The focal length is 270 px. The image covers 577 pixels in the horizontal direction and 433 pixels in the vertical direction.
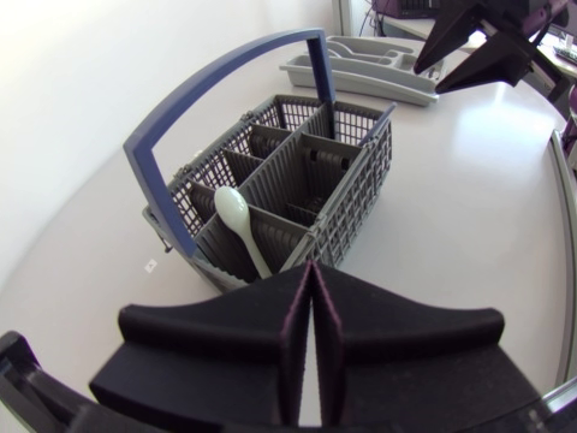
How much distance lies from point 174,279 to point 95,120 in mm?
468

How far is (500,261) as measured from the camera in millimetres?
242

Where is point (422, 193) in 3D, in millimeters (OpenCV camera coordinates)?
(176, -29, 328)

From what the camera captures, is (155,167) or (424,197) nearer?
(155,167)

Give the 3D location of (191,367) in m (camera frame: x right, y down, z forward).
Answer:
(-0.016, 0.025, 0.038)

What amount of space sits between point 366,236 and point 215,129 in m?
0.383

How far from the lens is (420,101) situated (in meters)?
0.446

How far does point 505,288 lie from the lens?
0.222 m

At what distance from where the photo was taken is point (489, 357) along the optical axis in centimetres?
3.4

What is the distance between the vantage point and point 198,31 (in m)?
0.626

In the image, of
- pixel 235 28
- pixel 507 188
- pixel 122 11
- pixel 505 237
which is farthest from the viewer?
pixel 235 28

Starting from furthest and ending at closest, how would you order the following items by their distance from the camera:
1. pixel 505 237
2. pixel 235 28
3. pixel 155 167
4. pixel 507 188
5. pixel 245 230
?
pixel 235 28, pixel 507 188, pixel 505 237, pixel 245 230, pixel 155 167

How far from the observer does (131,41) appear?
0.482 metres

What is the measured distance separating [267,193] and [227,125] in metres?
0.335

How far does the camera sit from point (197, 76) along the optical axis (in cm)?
14.6

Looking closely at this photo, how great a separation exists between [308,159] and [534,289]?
0.304 m

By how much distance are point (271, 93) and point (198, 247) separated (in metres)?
0.501

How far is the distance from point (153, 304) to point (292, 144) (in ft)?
0.825

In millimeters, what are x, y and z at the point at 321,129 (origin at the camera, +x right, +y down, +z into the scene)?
(36, -98, 293)

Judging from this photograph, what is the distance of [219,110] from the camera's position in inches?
23.03

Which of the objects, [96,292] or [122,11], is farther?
[122,11]

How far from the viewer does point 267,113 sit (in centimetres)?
32.6

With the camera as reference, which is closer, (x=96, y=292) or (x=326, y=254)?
(x=326, y=254)
